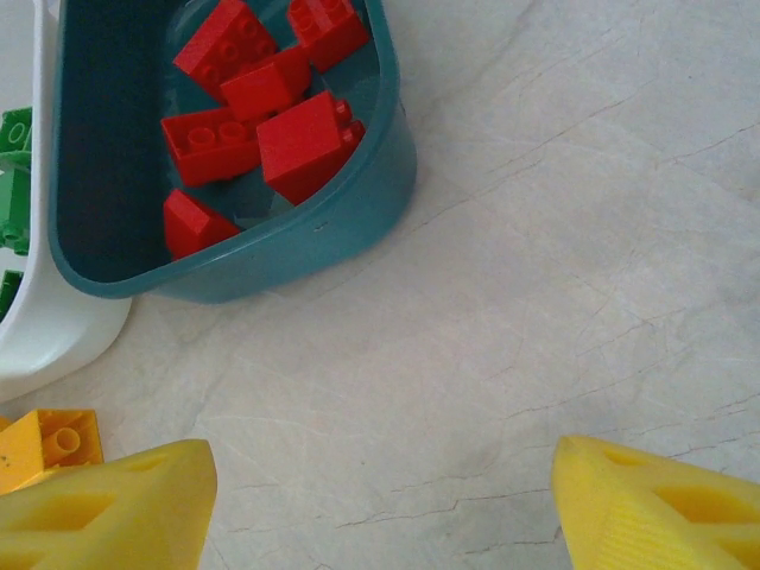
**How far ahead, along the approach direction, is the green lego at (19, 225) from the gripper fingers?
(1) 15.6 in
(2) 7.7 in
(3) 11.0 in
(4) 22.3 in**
(2)

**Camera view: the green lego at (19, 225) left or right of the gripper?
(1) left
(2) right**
(1)

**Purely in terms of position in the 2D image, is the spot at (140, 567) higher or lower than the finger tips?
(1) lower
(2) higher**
(1)

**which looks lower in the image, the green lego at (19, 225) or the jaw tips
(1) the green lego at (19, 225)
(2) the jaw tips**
(2)

